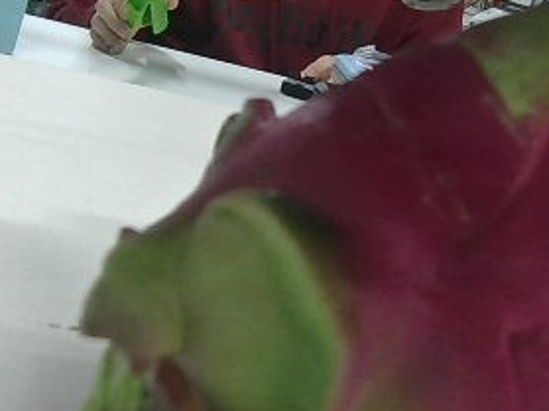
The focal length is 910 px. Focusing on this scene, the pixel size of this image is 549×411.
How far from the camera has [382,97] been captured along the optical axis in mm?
125

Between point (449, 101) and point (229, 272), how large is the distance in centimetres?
3.7

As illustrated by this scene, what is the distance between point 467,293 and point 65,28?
1.105 m

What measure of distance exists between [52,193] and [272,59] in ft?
3.362

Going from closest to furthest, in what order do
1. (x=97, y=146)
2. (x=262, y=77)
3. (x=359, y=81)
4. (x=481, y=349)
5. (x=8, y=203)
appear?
1. (x=481, y=349)
2. (x=359, y=81)
3. (x=8, y=203)
4. (x=97, y=146)
5. (x=262, y=77)

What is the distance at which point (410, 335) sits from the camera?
0.110 meters

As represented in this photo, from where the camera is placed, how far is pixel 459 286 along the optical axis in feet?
0.365

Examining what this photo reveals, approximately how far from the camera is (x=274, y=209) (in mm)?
114

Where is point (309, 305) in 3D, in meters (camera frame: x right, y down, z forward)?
(0.004, 0.012, 0.109)

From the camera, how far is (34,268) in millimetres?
261

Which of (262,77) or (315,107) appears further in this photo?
(262,77)

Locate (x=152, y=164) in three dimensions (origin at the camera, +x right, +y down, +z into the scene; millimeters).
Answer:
(-50, -17, 383)

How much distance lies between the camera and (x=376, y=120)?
0.122m

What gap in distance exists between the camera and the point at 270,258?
0.112 meters

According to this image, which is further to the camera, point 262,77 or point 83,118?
point 262,77

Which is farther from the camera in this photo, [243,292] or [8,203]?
[8,203]

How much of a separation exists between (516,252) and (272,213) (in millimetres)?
31

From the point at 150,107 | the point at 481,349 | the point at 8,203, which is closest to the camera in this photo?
the point at 481,349

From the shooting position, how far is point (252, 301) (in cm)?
11.3

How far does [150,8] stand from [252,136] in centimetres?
96.8

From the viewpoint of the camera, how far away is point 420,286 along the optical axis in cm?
11.1

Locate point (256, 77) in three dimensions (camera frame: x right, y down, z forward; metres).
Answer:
(-0.022, -0.166, 1.179)

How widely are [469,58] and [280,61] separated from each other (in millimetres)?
1216
